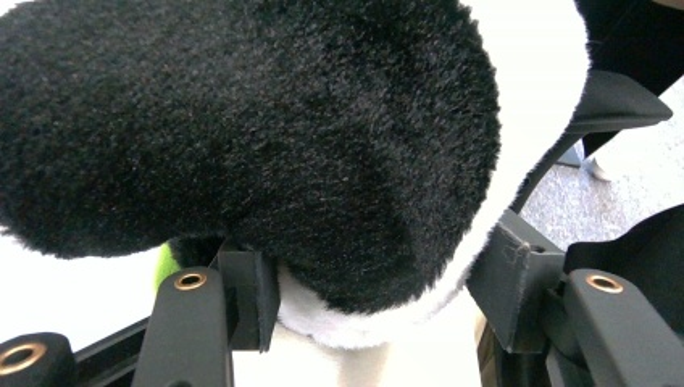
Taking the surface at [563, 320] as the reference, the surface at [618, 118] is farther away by 31.9 cm.
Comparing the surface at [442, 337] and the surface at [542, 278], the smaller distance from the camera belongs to the surface at [542, 278].
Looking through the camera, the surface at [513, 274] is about 7.3 cm away.
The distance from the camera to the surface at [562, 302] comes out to 6.5 cm.
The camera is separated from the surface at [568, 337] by 6.3 cm.
